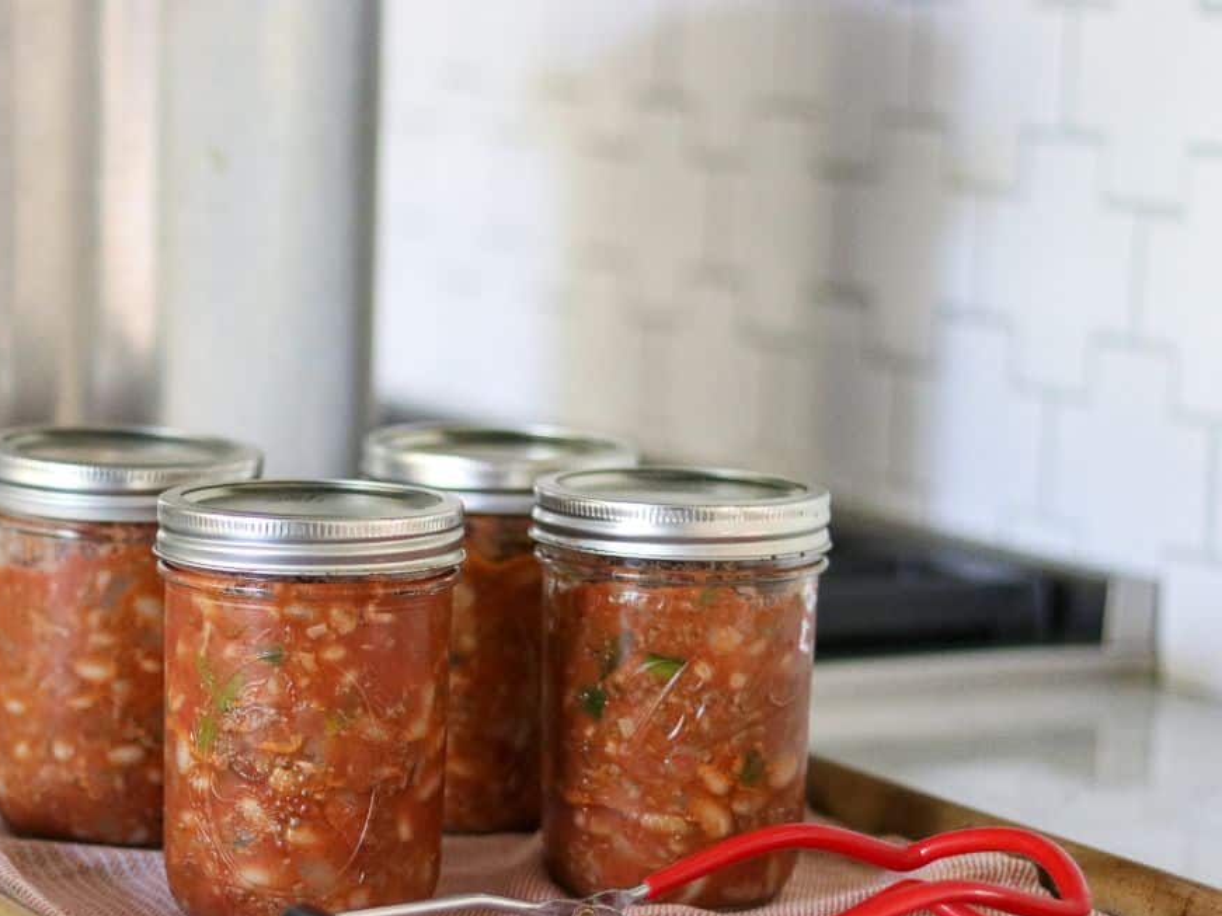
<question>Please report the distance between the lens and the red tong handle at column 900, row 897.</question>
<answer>98.9 cm.</answer>
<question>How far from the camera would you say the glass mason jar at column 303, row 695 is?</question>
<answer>96.6 cm.</answer>
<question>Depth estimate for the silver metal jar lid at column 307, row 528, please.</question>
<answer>96.2 cm.</answer>
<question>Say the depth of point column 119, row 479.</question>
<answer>106.0 cm.</answer>
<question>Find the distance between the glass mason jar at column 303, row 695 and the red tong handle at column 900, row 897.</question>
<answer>18.7 cm.</answer>
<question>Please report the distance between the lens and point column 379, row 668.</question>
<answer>97.4 cm.</answer>
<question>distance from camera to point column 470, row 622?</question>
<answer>110.2 cm.</answer>
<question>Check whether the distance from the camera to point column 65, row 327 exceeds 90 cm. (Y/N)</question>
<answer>Y.</answer>
